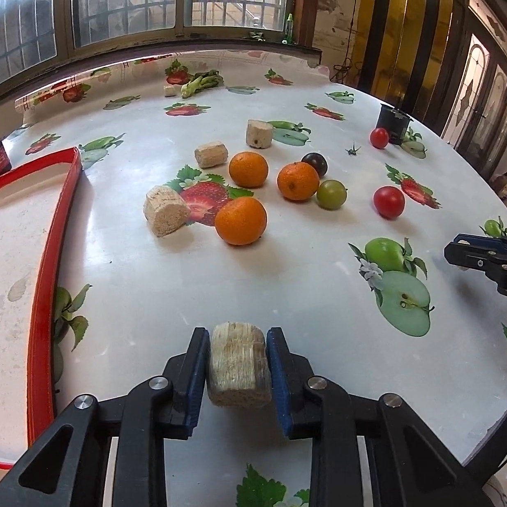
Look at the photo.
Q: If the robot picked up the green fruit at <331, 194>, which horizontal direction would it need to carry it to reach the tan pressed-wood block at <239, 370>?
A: Left
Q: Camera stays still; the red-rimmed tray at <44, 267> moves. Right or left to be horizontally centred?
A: Right
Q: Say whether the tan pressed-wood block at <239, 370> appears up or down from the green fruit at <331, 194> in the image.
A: Down
